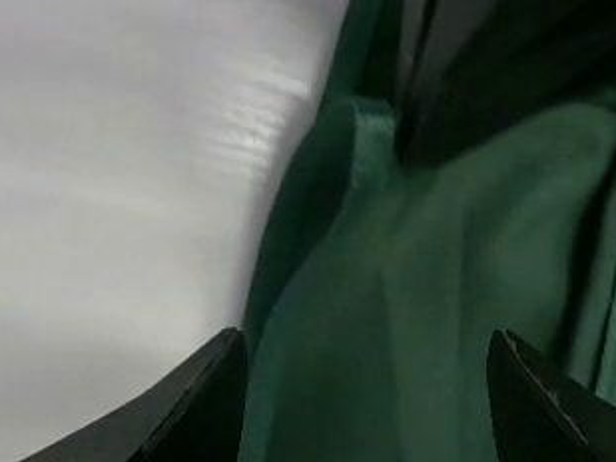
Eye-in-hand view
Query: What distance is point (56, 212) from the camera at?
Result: Approx. 18 cm
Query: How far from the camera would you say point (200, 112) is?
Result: Approx. 19 cm
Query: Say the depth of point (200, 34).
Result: Approx. 19 cm
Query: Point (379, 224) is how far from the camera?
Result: Approx. 19 cm
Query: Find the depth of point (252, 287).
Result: Approx. 19 cm
